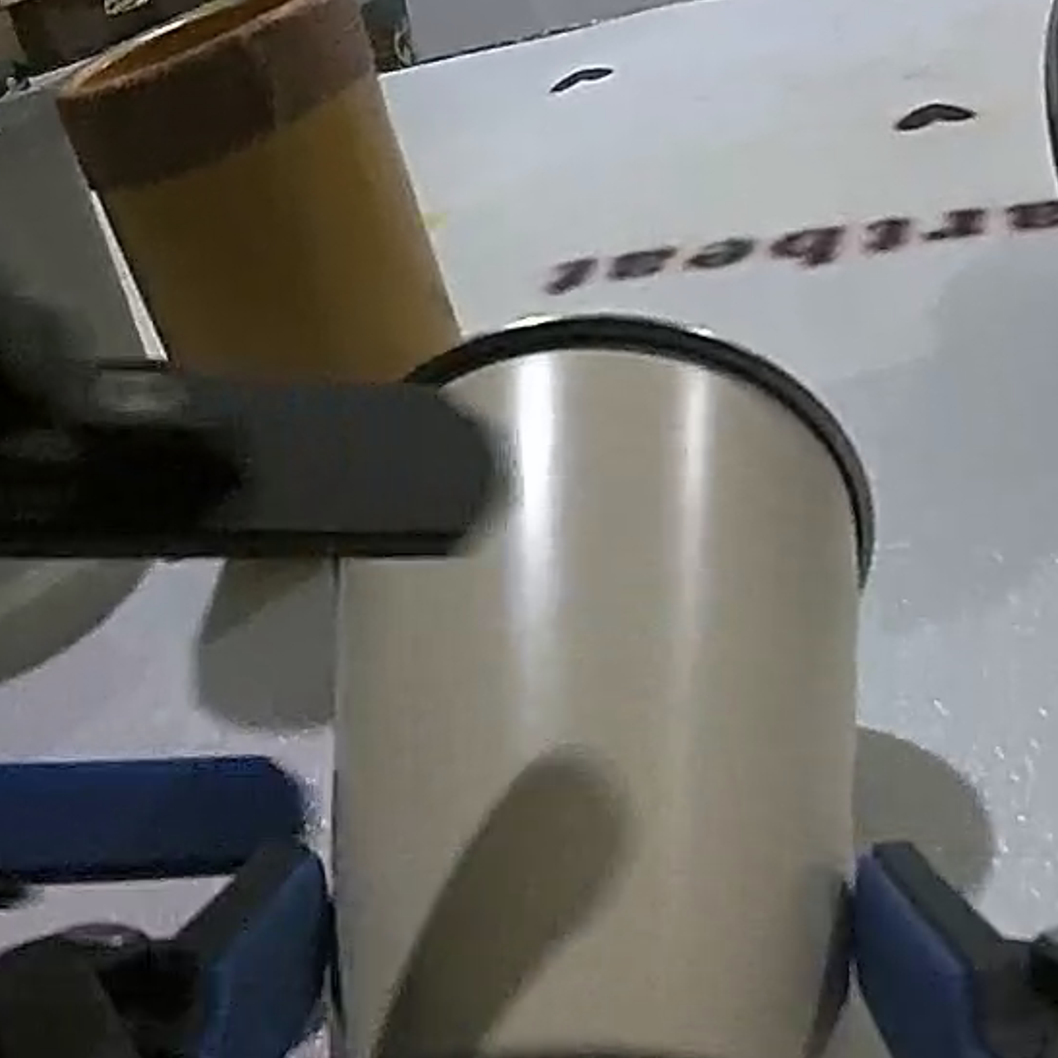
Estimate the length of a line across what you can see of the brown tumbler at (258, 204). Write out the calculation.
Physical size ≈ 6.6 cm
Endpoints: (120, 250), (401, 157)
Apparent size = √((401 − 120)² + (250 − 157)²) = 296 px
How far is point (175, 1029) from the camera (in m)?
0.09
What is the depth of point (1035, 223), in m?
0.37
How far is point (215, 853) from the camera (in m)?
0.21
